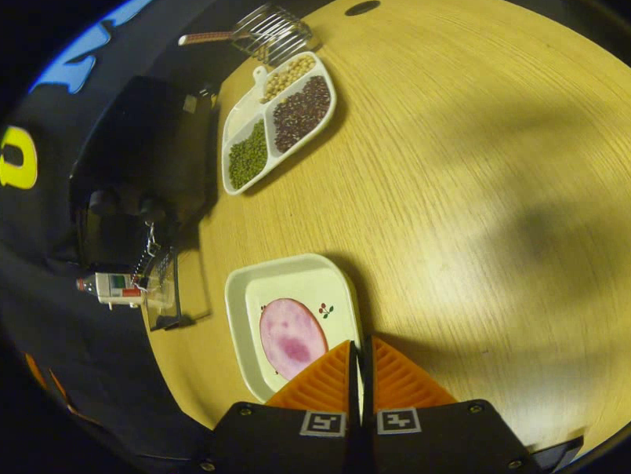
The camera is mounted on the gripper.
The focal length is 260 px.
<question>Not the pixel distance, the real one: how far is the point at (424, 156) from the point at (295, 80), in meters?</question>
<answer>0.164 meters</answer>
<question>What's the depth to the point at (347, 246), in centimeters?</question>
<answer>16.2 centimeters</answer>
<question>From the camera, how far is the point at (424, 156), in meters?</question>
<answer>0.132 meters</answer>
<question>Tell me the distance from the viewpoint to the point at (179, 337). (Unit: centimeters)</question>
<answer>41.2 centimeters</answer>
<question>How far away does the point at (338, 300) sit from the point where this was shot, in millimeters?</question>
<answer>158 millimeters</answer>
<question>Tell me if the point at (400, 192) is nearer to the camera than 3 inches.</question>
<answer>no</answer>
